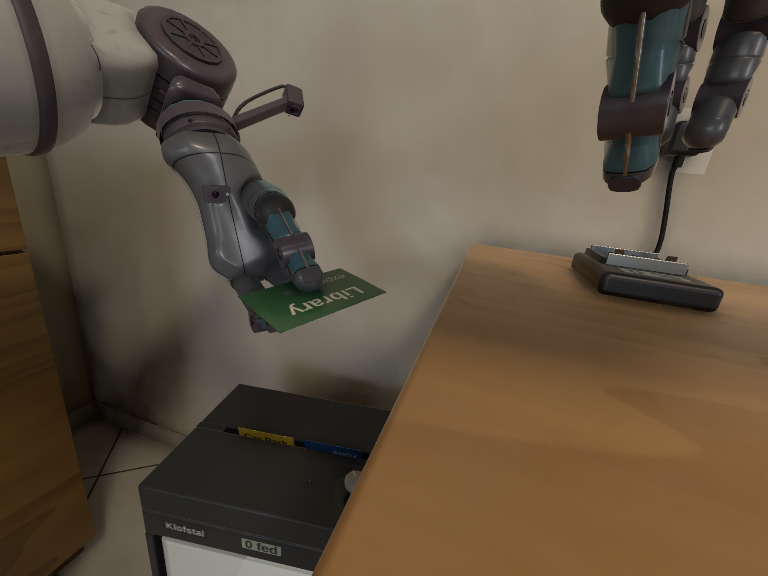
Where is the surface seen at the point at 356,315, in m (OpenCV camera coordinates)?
(-0.056, 0.056, 0.653)

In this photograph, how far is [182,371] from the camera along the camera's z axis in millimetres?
871

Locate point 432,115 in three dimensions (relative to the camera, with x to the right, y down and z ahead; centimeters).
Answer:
(7.8, -27.6, 51.3)

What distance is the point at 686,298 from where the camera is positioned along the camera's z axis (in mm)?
270

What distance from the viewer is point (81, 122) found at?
230 millimetres

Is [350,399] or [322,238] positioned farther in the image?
[350,399]

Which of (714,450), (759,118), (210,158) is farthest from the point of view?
(759,118)

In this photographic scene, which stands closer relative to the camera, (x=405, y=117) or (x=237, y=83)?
(x=405, y=117)

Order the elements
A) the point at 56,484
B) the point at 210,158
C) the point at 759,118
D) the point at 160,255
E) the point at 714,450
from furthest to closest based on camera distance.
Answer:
the point at 160,255
the point at 56,484
the point at 759,118
the point at 210,158
the point at 714,450

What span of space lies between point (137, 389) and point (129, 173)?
0.623 meters

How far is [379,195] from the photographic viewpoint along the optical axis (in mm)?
574

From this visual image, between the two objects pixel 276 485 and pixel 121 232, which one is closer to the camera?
pixel 276 485

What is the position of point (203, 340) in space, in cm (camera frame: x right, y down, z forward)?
(-45.8, 13.3, 81.3)

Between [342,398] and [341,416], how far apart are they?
0.186 m

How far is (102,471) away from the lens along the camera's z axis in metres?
0.873

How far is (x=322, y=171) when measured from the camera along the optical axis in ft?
1.956

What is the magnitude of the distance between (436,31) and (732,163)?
1.444ft

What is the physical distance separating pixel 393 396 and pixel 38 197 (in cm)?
102.4

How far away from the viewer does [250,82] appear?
59.6cm

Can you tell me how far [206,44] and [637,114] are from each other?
0.345m

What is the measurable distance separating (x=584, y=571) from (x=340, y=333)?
624 mm

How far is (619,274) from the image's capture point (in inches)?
11.14

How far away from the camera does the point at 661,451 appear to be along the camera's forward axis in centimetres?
10.6
